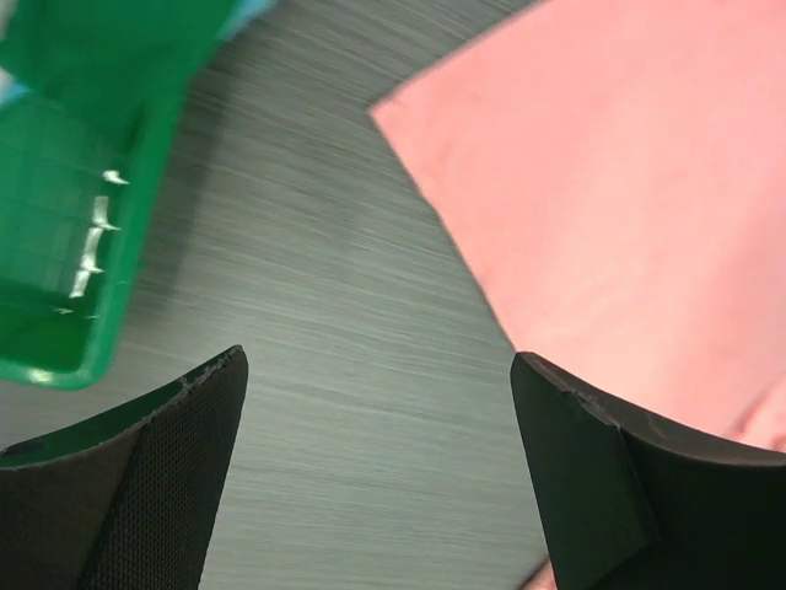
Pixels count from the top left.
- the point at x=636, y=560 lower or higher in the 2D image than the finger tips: lower
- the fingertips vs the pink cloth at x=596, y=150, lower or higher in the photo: lower
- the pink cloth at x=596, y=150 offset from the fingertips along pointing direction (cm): 23.2
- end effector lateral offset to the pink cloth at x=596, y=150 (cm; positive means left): -15.7
